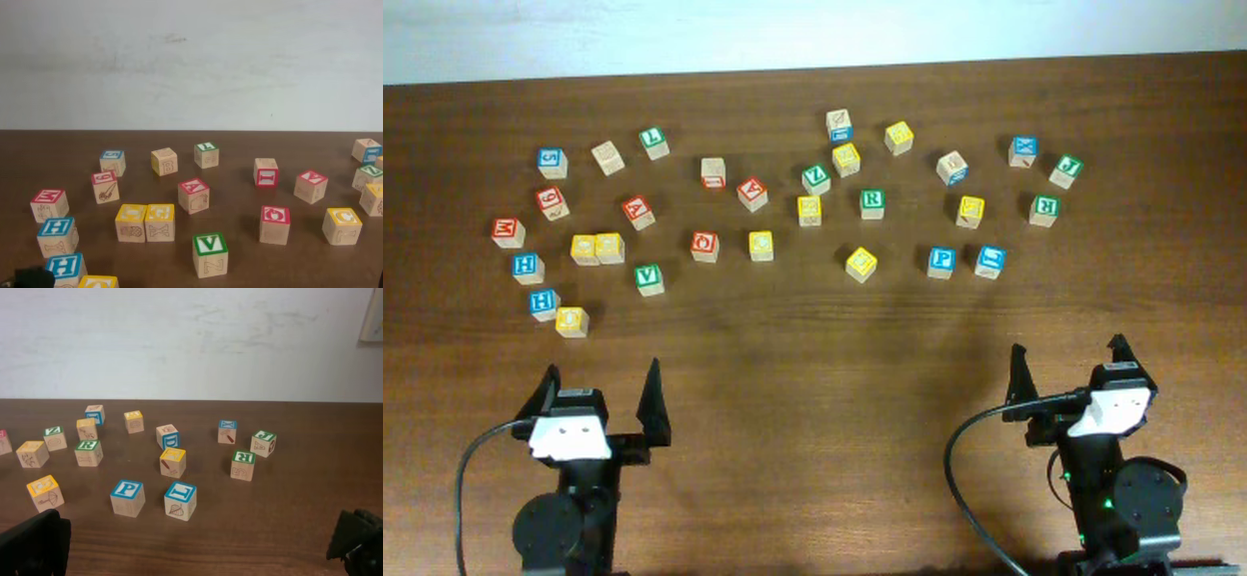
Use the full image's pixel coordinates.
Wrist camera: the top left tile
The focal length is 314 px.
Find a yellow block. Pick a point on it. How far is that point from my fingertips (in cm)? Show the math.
Where the fingertips would meet: pixel (204, 282), depth ≈ 9.5 cm
Yellow block: pixel (342, 226), depth ≈ 33.9 cm
Ahead = object depth − fingertip depth = 33.9 − 9.5 = 24.4 cm
Right of the fingertips ≈ 14.7 cm
Down from the fingertips ≈ 2.6 cm
Distance = √(ahead² + right² + down²) = √(24.4² + 14.7² + 2.6²) = 28.6 cm
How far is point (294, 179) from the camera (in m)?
0.472
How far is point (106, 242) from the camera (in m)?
0.348
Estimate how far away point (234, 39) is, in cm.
54.9
